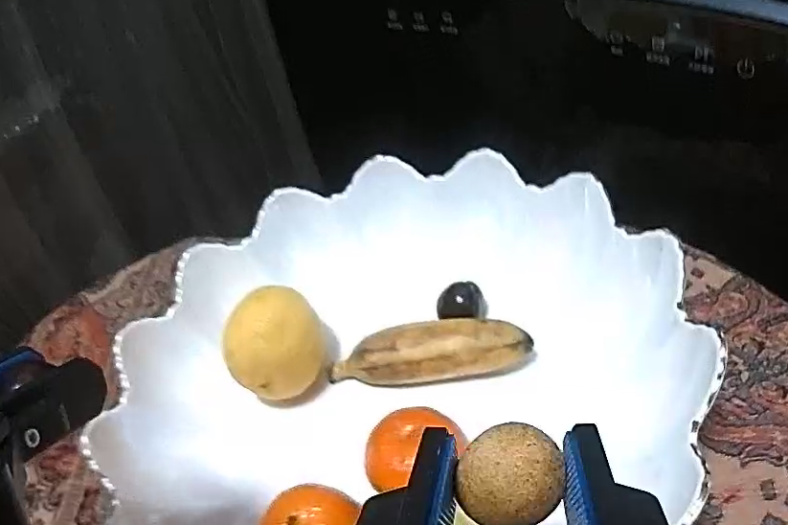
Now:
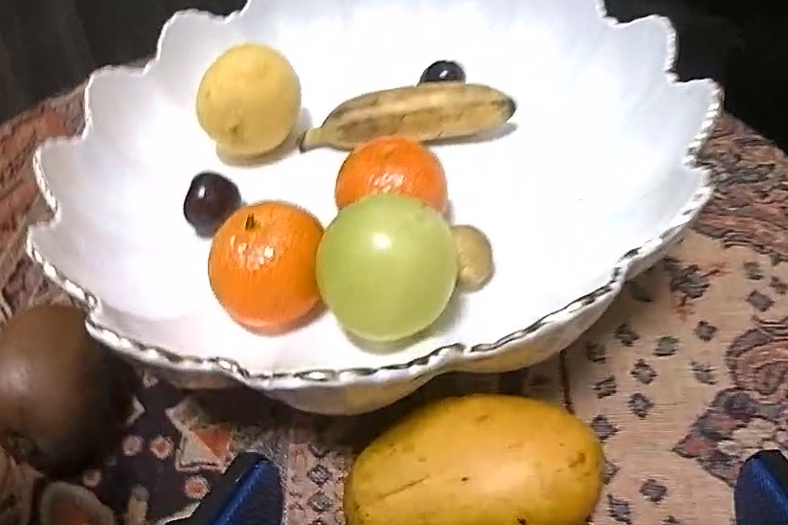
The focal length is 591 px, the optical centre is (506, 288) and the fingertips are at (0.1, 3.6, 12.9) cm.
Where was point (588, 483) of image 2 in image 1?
out of view
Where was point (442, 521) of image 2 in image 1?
out of view
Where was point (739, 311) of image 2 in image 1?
out of view
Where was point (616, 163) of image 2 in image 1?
[631, 404]
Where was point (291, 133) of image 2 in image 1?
[320, 370]
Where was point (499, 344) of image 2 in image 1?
out of view
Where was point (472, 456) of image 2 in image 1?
out of view
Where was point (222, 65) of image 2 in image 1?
[242, 318]
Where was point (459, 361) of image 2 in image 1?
out of view
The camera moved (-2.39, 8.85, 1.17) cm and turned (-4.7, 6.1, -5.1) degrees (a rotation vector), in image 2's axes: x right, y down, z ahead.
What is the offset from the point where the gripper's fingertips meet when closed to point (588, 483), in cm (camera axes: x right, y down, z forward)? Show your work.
Same point in image 1: out of view, so can't triangulate
Depth ≈ 15.6 cm
Right of the camera ≈ 2.3 cm
Down from the camera ≈ 5.4 cm
Offset = (right, down, depth) - fingertips = (2.3, 5.4, 15.6) - (0.1, 3.6, 12.9) = (2.2, 1.8, 2.7) cm
Between the fingers? no
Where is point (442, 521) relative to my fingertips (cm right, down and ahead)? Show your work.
Same point in image 1: out of view, so can't triangulate
Depth ≈ 14.9 cm
Right of the camera ≈ -1.7 cm
Down from the camera ≈ 6.2 cm
Offset = (right, down, depth) - fingertips = (-1.7, 6.2, 14.9) - (0.1, 3.6, 12.9) = (-1.8, 2.6, 2.0) cm
Between the fingers? no
